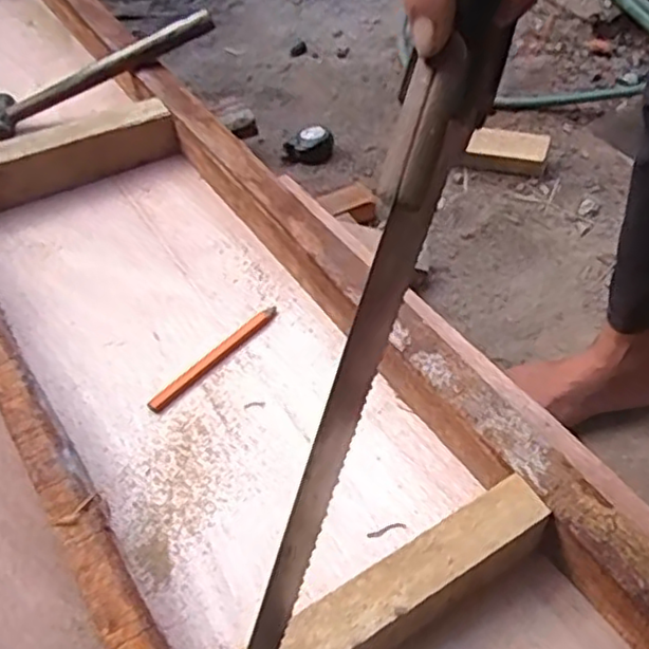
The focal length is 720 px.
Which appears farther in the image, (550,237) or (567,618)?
(550,237)

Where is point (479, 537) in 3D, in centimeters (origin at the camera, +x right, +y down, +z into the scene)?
(9.9, 13.7, 44.9)

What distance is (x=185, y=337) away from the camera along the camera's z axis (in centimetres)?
65.7

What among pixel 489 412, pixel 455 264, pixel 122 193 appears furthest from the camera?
pixel 455 264

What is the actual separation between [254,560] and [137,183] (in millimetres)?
477

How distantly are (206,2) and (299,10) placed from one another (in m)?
0.235

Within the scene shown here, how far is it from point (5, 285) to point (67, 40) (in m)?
0.540

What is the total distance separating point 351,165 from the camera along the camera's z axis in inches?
46.36

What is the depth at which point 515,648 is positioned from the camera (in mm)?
449

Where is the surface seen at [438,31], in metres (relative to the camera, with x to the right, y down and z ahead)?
(0.042, -0.107, 0.267)

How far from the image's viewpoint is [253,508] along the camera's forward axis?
0.535 meters

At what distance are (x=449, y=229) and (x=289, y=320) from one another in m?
0.455

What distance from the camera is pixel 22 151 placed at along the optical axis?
0.784 meters

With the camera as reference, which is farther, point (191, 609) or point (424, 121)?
point (191, 609)

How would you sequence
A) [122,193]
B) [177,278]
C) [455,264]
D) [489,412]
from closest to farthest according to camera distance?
[489,412] < [177,278] < [122,193] < [455,264]

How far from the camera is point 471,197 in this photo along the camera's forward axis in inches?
43.12

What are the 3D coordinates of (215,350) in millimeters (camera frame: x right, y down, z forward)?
(-95, 23, 643)

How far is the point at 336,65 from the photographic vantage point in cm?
142.1

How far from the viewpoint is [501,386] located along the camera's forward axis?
2.033 feet

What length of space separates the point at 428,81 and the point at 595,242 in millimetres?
794

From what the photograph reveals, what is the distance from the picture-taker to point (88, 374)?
2.081 feet

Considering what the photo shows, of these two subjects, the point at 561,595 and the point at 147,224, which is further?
the point at 147,224

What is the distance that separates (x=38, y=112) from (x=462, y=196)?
58.3 cm
